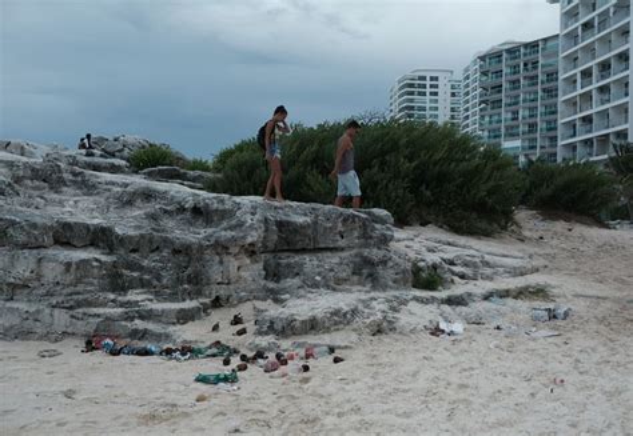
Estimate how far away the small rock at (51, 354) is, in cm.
608.2
